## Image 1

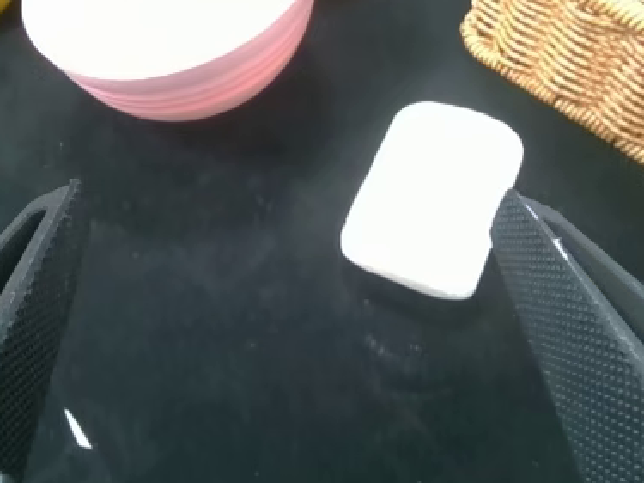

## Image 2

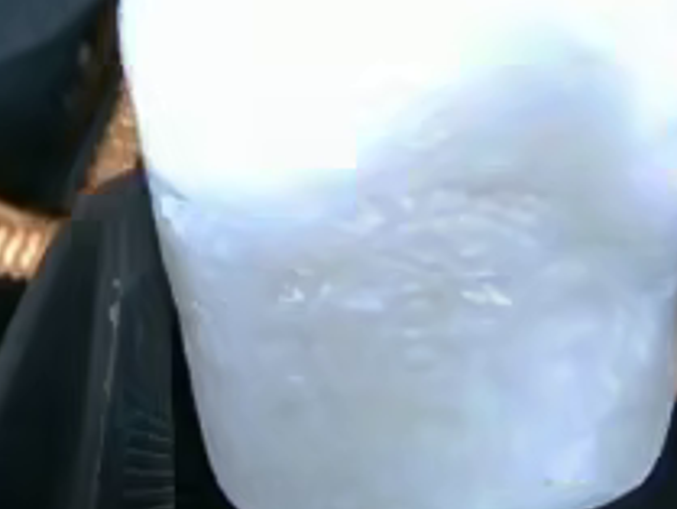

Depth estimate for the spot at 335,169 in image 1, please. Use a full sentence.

The distance between the lens and the spot at 335,169 in image 1 is 0.282 m.

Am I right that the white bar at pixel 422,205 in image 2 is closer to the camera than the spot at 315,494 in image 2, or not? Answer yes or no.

Yes

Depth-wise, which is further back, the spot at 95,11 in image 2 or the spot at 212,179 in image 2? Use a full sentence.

Of the spot at 95,11 in image 2 and the spot at 212,179 in image 2, the one sitting further away is the spot at 95,11 in image 2.

